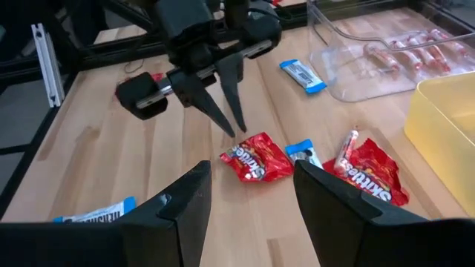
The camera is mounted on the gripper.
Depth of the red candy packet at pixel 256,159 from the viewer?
Close to 293 millimetres.
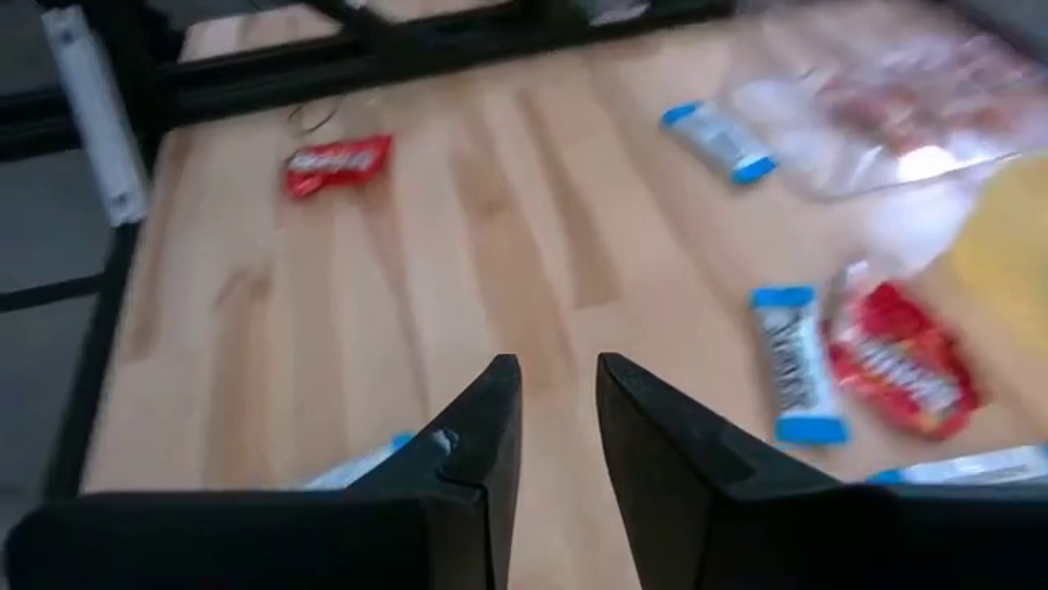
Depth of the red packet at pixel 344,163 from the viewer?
Close to 405 millimetres.
